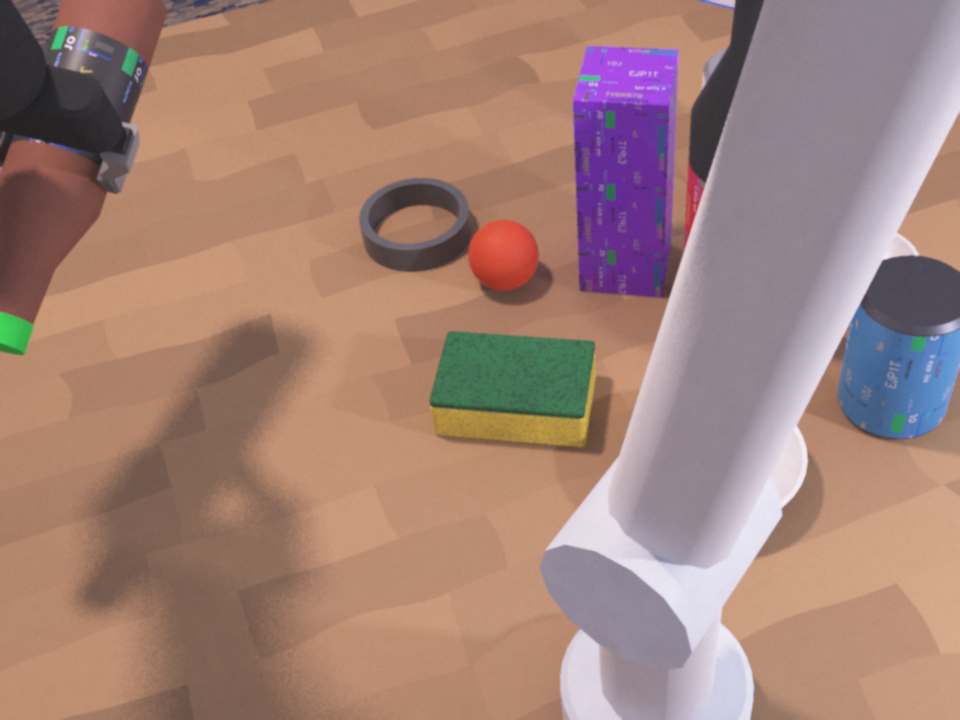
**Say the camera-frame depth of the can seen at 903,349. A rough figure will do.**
approximately 779 mm

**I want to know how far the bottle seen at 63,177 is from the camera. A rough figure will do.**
approximately 705 mm

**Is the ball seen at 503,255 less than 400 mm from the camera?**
no

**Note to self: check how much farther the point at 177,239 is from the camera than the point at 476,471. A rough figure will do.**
approximately 199 mm

